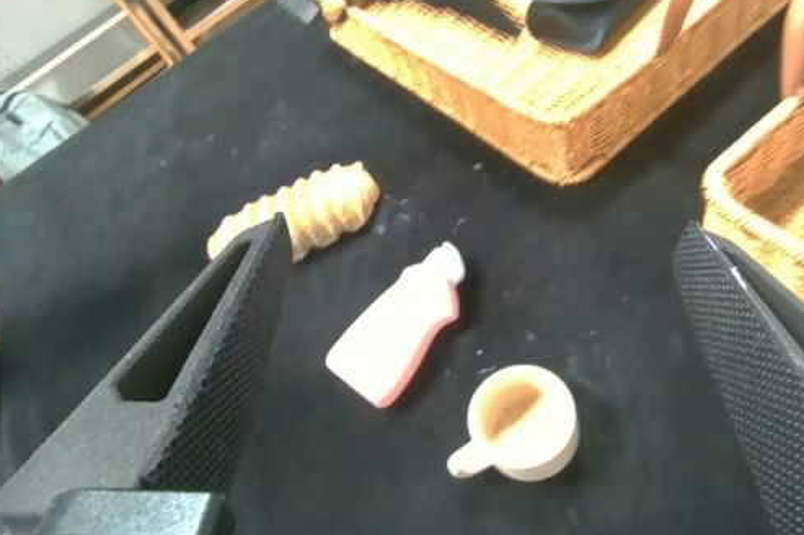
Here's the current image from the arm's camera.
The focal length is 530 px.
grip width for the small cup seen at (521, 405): 58 mm.
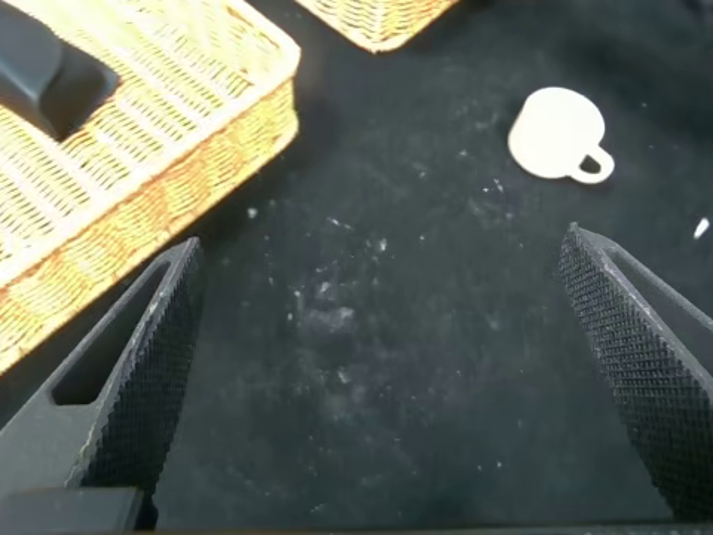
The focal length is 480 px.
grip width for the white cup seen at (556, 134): 60 mm.
